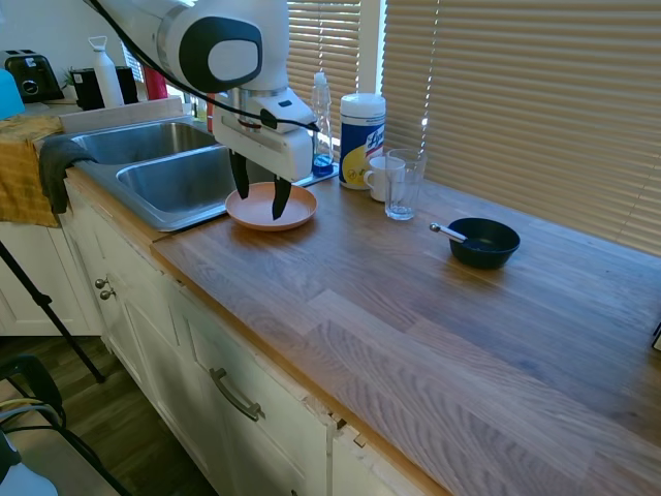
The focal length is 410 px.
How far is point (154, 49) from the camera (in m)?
0.488
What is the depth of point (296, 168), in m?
0.590
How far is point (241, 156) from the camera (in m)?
0.685
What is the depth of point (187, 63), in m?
0.459
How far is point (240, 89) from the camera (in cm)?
55.8
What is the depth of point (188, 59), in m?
0.456
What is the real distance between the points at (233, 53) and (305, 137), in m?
0.149
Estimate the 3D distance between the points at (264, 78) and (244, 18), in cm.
8.0
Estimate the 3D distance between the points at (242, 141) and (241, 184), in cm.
9.1
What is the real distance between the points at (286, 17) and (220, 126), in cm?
21.5
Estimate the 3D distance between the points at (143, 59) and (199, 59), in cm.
12.9
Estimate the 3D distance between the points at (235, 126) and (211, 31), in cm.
20.3
